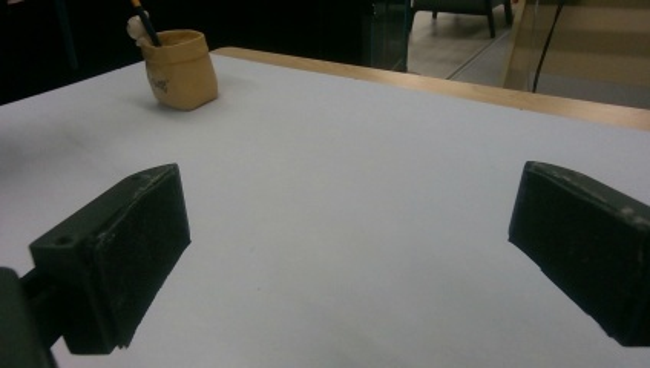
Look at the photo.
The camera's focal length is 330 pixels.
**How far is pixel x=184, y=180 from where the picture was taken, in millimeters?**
Around 289 millimeters.

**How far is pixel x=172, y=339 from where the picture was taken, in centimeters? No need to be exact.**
17 centimeters.

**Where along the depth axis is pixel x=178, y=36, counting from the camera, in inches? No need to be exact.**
The depth is 16 inches.

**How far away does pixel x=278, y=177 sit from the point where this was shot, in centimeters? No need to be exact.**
28 centimeters from the camera.

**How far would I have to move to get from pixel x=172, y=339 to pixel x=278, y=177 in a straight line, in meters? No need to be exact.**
Roughly 0.15 meters.

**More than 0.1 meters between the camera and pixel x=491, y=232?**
Yes.

